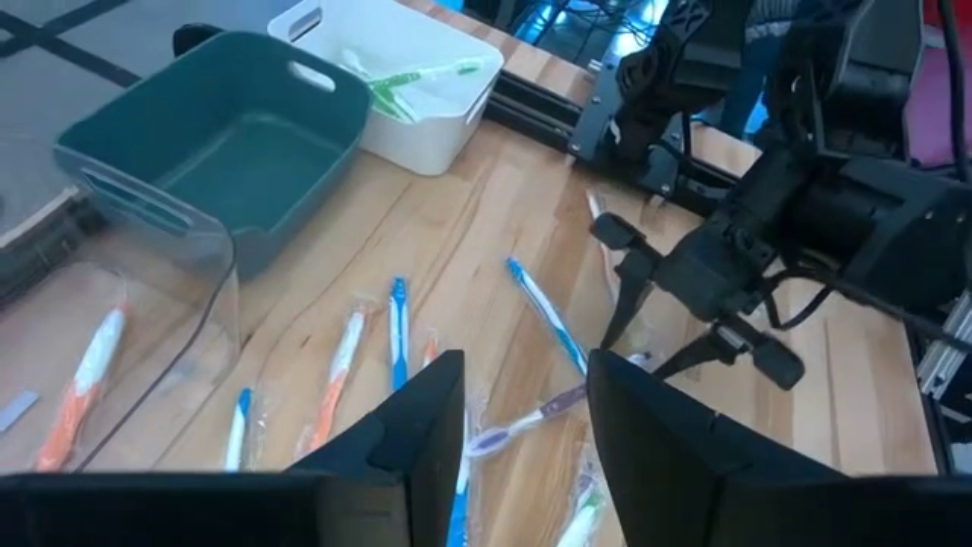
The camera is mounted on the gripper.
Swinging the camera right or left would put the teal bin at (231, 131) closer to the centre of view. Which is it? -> left
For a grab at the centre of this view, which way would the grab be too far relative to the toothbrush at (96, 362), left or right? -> right
